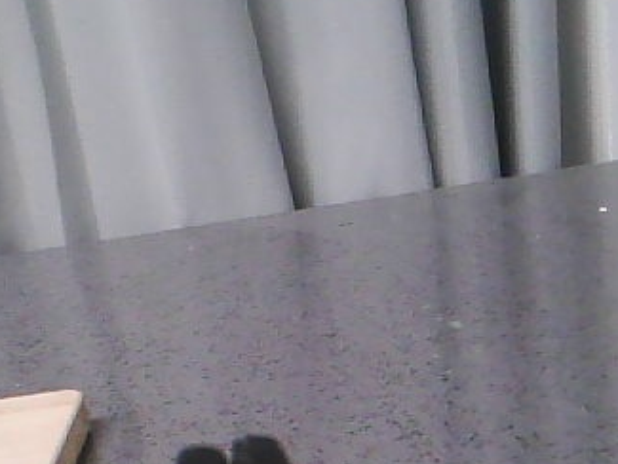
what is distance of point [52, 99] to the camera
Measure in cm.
73.3 cm

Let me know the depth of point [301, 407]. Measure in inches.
15.6 in

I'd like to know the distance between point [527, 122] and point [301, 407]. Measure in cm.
40.8 cm

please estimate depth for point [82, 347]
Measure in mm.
507 mm

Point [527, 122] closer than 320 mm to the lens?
No

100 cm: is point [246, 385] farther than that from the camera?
No

